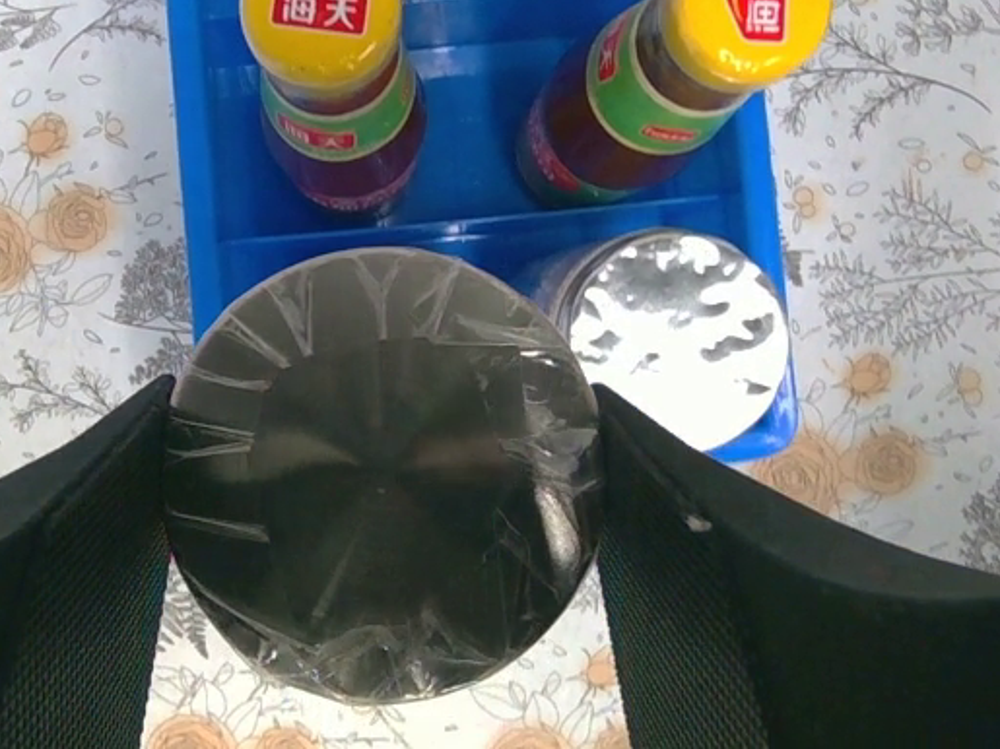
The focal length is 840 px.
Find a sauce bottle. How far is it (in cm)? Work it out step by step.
Location: (641, 97)
Edge pixels: (623, 14), (720, 128)
Size in pixels = √((720 − 623)² + (128 − 14)²) = 150 px
Real size ≈ 3.7 cm
Depth = focal length × real size / size in pixels = 840 × 3.7 / 150 = 20.7 cm
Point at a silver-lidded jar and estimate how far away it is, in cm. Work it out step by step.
Location: (657, 301)
Edge pixels: (611, 241), (753, 423)
Size in pixels = √((753 − 611)² + (423 − 241)²) = 231 px
Real size ≈ 5.8 cm
Depth = focal length × real size / size in pixels = 840 × 5.8 / 231 = 21.1 cm
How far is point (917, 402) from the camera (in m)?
0.364
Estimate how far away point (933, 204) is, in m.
0.366
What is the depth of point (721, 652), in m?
0.085
